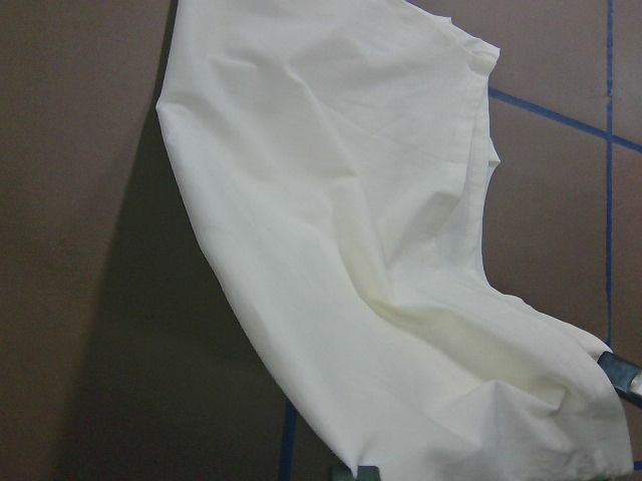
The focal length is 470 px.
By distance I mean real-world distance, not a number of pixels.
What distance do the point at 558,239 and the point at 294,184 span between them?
33.2cm

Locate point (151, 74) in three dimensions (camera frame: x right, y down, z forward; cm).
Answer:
(-12.6, -12.6, 34.7)

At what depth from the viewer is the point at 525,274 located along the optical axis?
50.2cm

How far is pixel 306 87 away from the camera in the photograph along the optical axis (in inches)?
15.32

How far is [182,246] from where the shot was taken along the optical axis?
34.5 centimetres

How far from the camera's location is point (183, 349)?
1.113ft

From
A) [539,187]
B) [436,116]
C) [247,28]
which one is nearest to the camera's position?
[247,28]

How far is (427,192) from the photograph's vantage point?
41.9 cm

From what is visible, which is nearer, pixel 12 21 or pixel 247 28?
pixel 12 21

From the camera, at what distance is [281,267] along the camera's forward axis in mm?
316

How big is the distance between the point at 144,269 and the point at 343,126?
0.663 ft

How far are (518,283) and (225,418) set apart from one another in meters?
0.330

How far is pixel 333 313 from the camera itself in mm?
311

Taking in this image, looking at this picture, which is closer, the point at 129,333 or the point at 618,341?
the point at 129,333

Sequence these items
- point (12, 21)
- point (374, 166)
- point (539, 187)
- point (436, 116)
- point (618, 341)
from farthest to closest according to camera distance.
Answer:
point (618, 341) > point (539, 187) > point (436, 116) > point (374, 166) > point (12, 21)

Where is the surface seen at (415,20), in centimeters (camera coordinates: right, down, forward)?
(9.1, -21.6, 45.1)

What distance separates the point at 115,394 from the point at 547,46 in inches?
22.78

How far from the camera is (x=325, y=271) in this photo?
33.5cm

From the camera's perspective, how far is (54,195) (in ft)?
1.026

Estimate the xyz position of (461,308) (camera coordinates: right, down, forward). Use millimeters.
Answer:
(105, 49, 349)

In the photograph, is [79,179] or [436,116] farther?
[436,116]

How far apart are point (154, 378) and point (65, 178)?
0.151m

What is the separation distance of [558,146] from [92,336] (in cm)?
51.8
